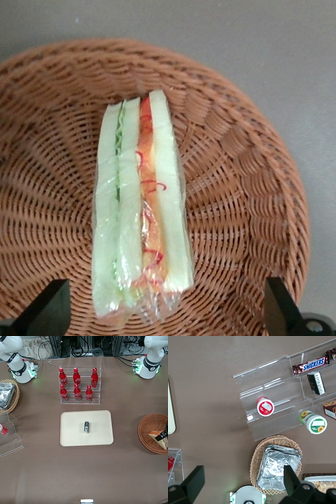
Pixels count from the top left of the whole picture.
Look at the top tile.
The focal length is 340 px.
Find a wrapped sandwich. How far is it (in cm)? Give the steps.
Position in the image: (140, 211)
Endpoints: (94, 211), (184, 203)
Apparent size = √((184 - 94)² + (211 - 203)²) = 90 px
True size ≈ 5.8 cm
Depth = focal length × true size / apparent size = 340 × 5.8 / 90 = 21.9 cm
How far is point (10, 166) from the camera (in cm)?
25.8
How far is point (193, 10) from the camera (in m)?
0.280
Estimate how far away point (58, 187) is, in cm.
27.1
